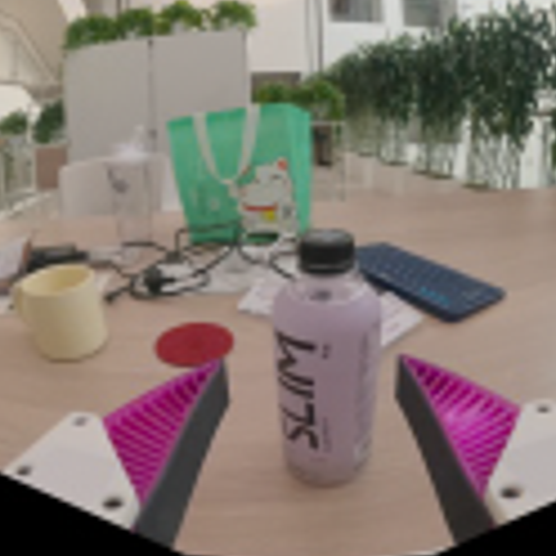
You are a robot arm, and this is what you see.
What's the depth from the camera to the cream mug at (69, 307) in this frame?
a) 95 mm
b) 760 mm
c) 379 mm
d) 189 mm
c
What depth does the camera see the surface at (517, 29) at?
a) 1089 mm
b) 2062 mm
b
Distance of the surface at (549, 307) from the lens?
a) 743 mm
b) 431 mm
b
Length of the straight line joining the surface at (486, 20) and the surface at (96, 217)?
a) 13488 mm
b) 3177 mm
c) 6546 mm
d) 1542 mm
b
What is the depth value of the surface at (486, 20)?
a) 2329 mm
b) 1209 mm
a
